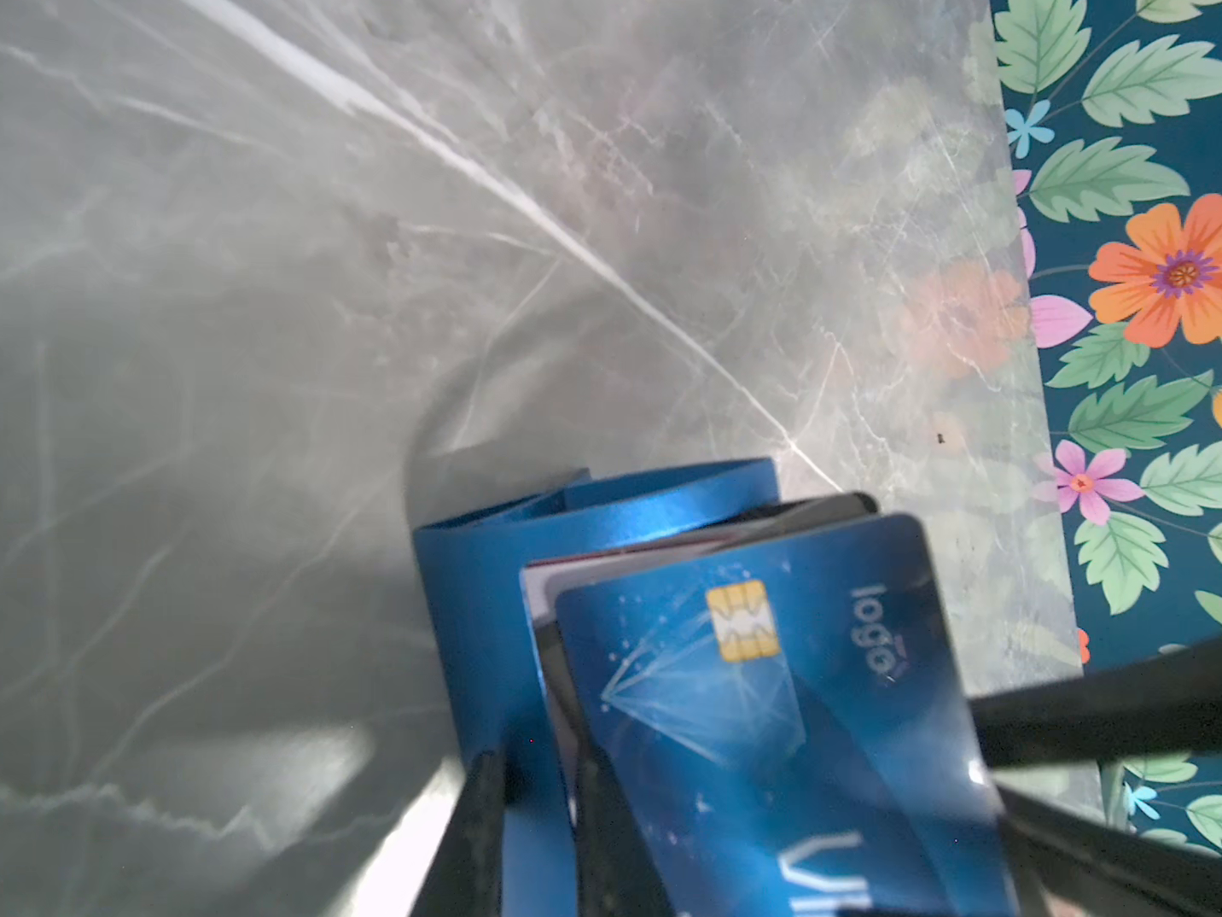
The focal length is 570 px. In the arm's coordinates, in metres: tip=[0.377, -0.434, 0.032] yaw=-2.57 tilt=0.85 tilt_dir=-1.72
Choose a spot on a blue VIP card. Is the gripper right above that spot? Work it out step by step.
Blue VIP card: pixel (761, 665)
Going straight down, the gripper lands at: (542, 785)
Offset right in the image ≈ 0.011 m
Offset up in the image ≈ 0.021 m
Image right, in the arm's axes = (cos(yaw), sin(yaw)) = (cos(-2.57), sin(-2.57)) = (-0.841, -0.541)
Image up, in the arm's axes = (-sin(yaw), cos(yaw)) = (0.541, -0.841)
Move = offset right × image right + offset up × image up = 0.011 × (-0.841, -0.541) + 0.021 × (0.541, -0.841) = (0.002, -0.024) m
New position = tip + move = (0.377, -0.434) + (0.002, -0.024) = (0.379, -0.458) m
Length of the move = √(0.002² + (-0.024)²) = 0.024 m
Lined up (within 0.02 m)? 0.024 ≥ 0.02, so no
